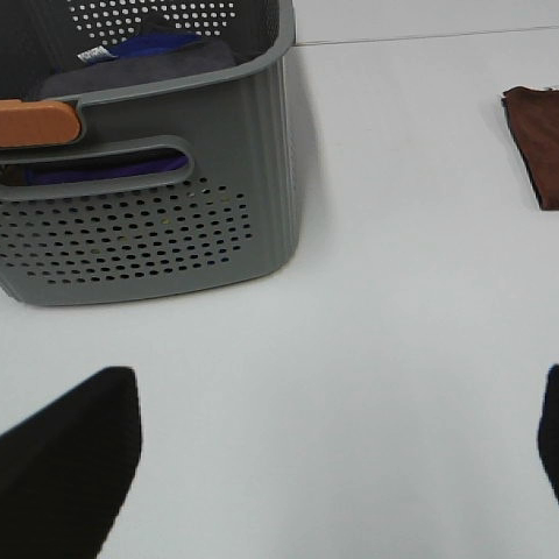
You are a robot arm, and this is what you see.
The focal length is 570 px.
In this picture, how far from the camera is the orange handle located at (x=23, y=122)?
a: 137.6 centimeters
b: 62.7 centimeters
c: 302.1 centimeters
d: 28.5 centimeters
d: 28.5 centimeters

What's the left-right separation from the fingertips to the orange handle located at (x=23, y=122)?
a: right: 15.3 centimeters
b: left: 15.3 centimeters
b: left: 15.3 centimeters

